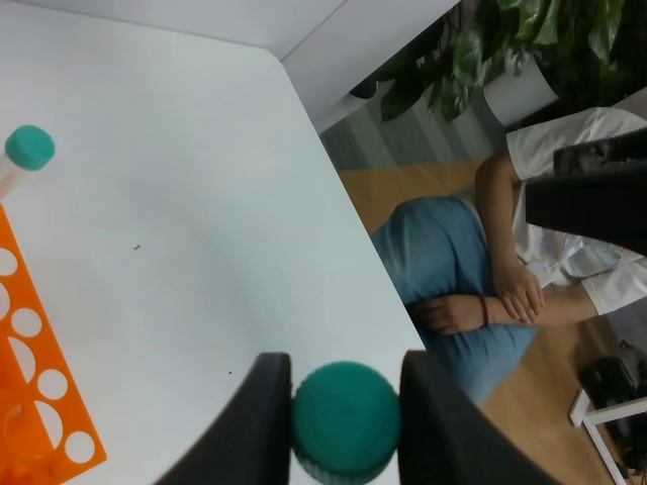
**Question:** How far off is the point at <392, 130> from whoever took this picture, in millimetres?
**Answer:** 2643 millimetres.

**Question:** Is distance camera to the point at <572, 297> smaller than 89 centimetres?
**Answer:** No.

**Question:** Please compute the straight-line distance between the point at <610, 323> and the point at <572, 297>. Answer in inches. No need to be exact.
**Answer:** 110 inches.

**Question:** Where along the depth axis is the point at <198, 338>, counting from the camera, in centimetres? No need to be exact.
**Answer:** 48 centimetres.

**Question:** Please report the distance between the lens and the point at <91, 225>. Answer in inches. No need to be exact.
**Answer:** 18 inches.

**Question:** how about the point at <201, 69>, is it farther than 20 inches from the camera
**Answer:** Yes.

